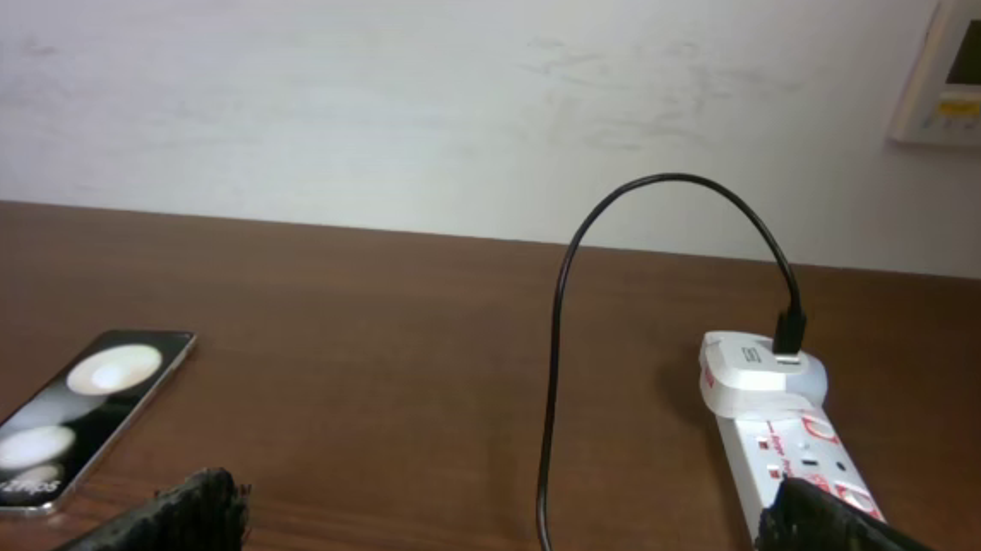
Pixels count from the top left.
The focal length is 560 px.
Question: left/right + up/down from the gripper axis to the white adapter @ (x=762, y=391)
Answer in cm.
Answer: right by 15.7 centimetres and down by 12.5 centimetres

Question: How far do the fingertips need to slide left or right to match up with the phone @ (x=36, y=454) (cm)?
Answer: left by 27.6 centimetres

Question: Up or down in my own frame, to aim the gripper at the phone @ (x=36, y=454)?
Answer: down

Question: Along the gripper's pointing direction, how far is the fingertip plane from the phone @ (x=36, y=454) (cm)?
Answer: about 18.0 centimetres

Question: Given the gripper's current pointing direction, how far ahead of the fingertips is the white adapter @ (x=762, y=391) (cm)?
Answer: about 21.9 centimetres

